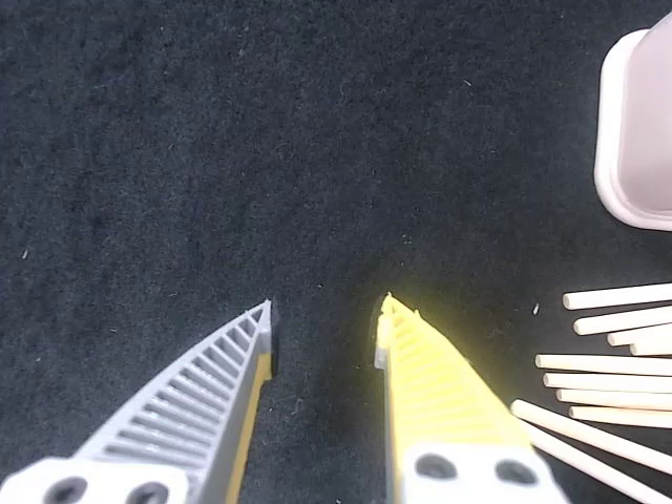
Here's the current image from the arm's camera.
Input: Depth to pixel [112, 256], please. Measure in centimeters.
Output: 16.9cm
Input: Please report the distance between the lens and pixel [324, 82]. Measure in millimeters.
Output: 176mm
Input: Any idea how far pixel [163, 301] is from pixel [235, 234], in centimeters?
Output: 3.4cm
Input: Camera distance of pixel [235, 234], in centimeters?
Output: 16.9cm
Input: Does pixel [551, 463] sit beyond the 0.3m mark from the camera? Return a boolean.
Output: false
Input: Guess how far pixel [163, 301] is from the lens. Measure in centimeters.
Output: 16.7cm
